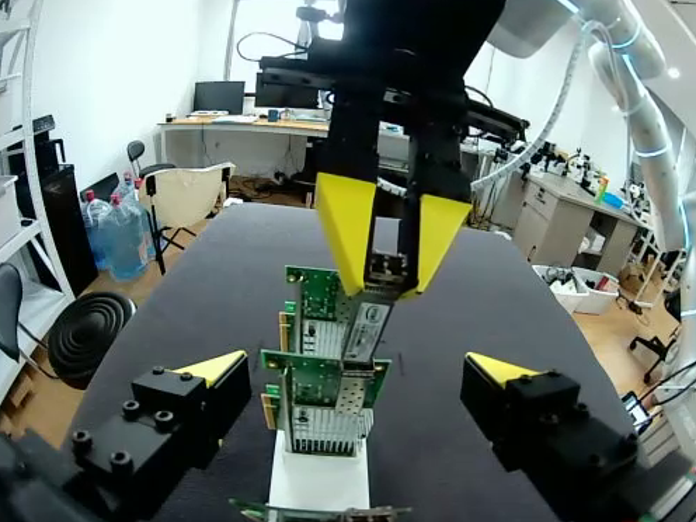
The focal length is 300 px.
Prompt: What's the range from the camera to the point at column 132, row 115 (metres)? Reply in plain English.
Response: Looks like 1.75 meters.

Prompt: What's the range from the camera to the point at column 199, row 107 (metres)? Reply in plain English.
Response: Looks like 2.58 meters.

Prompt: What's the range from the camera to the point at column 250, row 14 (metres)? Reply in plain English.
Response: Looks like 2.21 meters.

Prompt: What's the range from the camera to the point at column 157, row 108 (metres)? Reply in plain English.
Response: Looks like 2.05 meters.

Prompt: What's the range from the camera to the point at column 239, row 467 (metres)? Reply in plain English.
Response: Looks like 0.20 meters.

